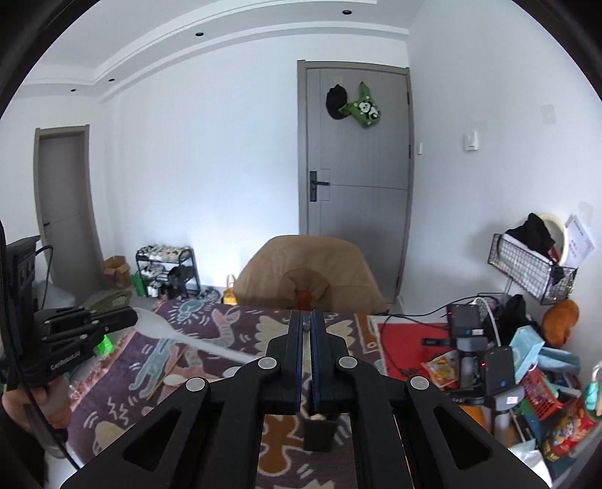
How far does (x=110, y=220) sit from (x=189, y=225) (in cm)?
128.2

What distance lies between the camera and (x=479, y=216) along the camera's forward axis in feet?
2.467

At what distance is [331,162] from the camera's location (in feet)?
5.298

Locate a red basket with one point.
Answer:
(542, 391)

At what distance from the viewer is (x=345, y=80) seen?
1345mm

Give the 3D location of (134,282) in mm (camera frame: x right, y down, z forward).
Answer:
(-1831, 254, 1999)

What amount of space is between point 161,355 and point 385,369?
54.7 centimetres

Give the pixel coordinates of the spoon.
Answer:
(180, 336)

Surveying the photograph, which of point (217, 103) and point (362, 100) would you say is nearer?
point (362, 100)

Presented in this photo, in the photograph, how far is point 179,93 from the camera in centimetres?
146.6

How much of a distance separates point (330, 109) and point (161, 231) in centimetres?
190.0

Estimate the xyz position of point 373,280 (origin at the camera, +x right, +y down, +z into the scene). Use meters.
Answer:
(0.226, 0.071, 0.742)

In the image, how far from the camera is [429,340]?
0.463m

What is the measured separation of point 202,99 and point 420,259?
2.158 m

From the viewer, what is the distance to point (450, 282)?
1.016 meters

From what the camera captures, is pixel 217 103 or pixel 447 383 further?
pixel 217 103

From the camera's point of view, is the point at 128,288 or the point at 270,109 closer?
the point at 270,109

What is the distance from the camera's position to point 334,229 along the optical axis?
5.931 feet

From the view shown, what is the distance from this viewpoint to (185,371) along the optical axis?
1.442 ft
